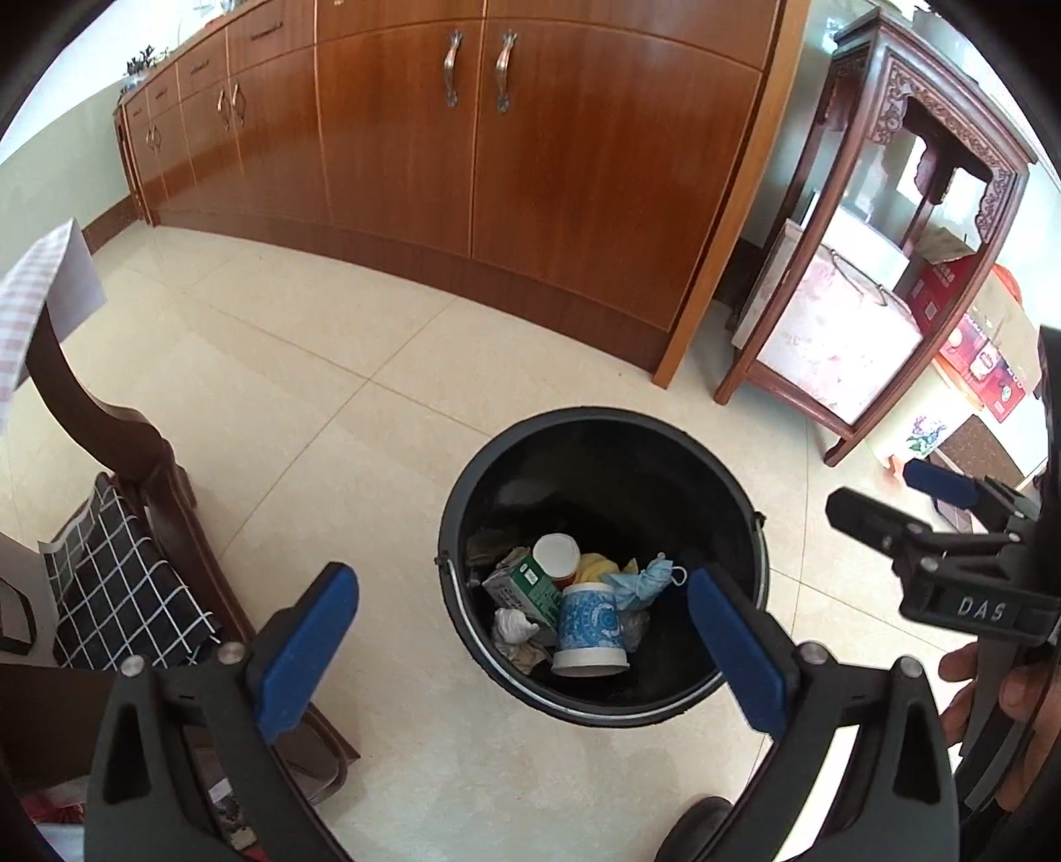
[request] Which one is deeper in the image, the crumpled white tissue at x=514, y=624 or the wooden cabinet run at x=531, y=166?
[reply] The wooden cabinet run
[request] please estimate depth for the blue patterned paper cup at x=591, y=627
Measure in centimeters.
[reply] 34.2 centimeters
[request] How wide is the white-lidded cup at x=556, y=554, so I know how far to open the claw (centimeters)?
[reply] 5.2 centimeters
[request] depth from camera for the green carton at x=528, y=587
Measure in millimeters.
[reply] 383 millimeters
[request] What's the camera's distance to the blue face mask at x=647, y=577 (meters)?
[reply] 0.378 meters
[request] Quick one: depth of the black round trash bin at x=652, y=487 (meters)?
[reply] 0.369 meters
